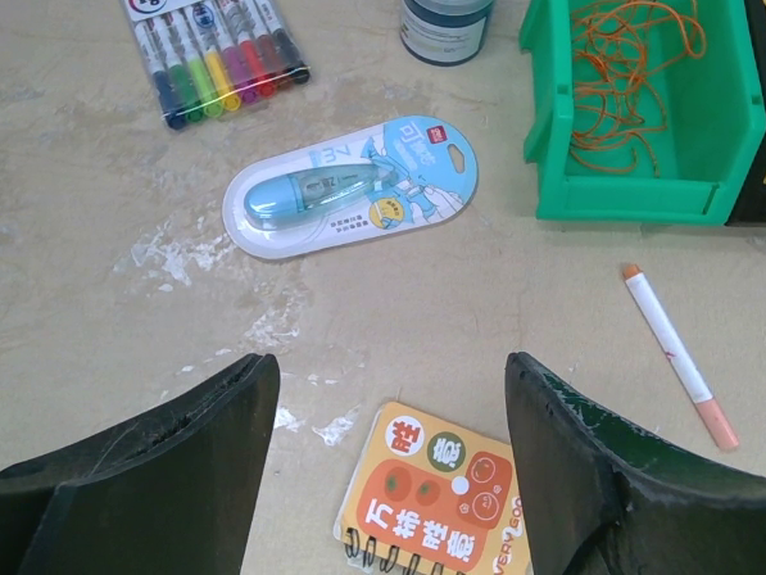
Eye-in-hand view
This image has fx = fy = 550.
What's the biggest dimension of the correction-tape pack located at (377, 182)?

16.9 centimeters

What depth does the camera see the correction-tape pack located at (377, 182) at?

36.2 centimeters

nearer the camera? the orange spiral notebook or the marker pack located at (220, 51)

The orange spiral notebook

